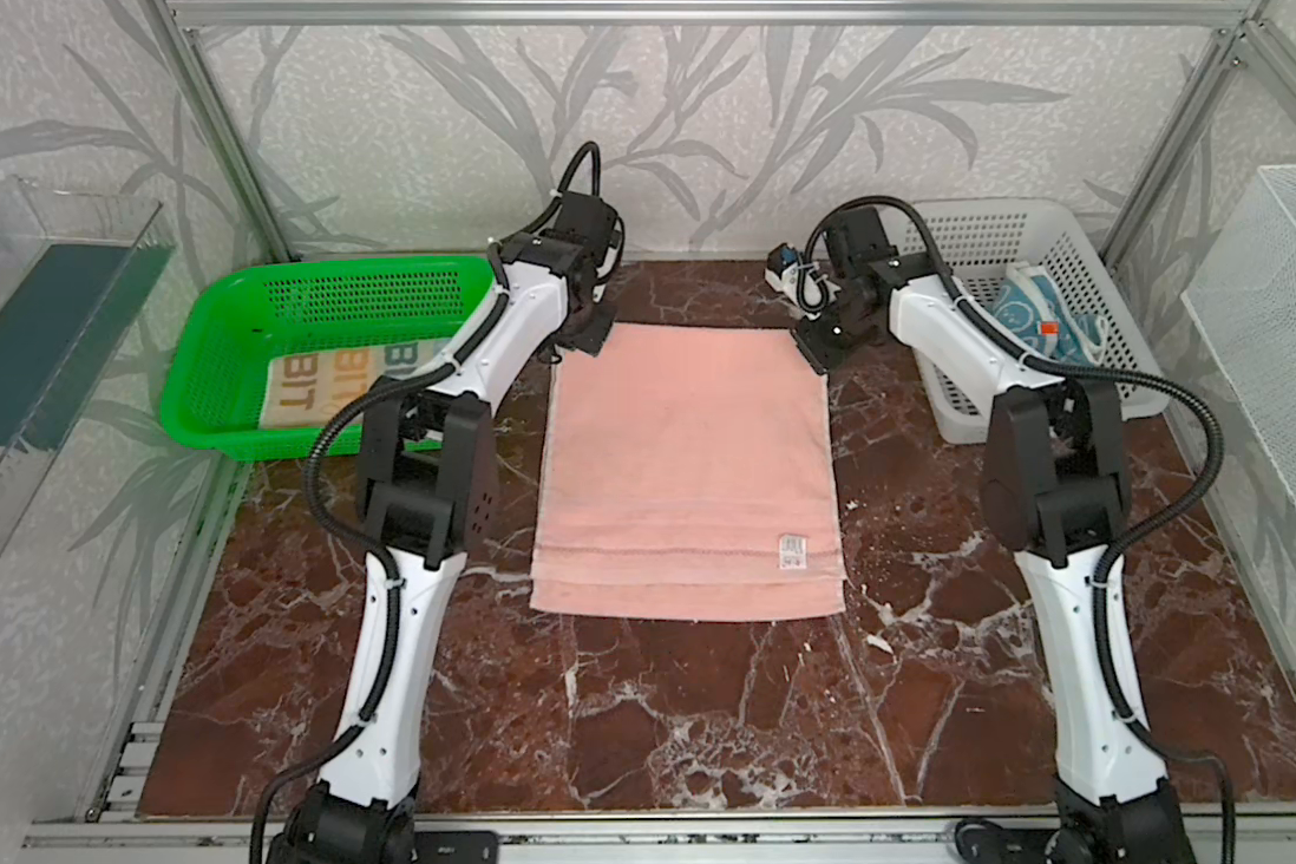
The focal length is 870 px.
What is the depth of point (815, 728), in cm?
84.0
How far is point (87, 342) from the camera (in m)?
0.672
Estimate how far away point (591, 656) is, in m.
0.881
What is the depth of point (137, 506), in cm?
94.6
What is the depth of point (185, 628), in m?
0.918
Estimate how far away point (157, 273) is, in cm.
78.0
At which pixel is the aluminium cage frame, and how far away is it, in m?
(195, 13), 0.955 m
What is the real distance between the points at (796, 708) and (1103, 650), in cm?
31.2
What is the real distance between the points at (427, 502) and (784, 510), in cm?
46.4
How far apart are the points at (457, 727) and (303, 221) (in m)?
0.731
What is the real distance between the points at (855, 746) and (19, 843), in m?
0.761
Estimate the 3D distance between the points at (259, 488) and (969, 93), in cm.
97.9
